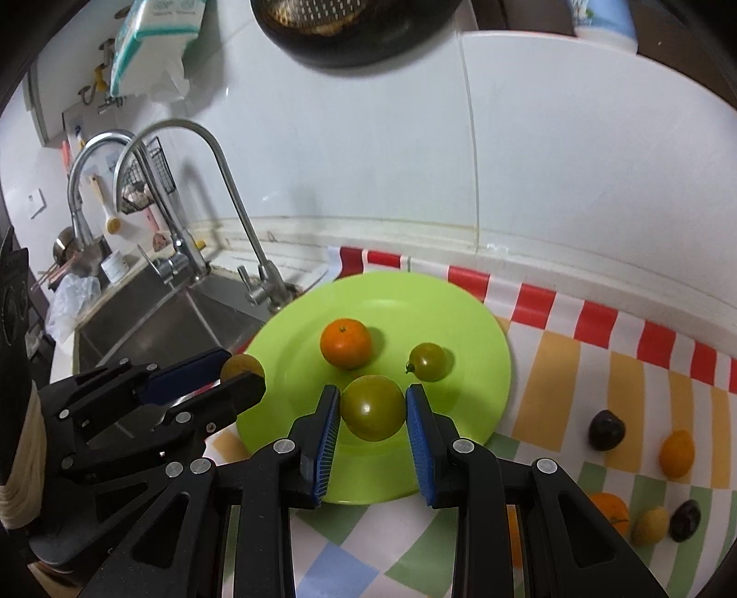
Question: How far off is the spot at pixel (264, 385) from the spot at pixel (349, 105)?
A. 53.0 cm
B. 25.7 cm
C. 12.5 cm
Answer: B. 25.7 cm

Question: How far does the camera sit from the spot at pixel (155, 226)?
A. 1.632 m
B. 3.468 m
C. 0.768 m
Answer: C. 0.768 m

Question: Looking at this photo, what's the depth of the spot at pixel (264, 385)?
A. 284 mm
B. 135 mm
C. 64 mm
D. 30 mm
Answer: B. 135 mm

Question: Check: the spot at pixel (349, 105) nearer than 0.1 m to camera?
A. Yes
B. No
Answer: B. No

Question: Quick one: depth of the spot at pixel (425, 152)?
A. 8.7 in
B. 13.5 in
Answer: A. 8.7 in

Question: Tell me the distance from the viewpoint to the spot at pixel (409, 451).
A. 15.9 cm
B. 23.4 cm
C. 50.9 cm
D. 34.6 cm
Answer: A. 15.9 cm

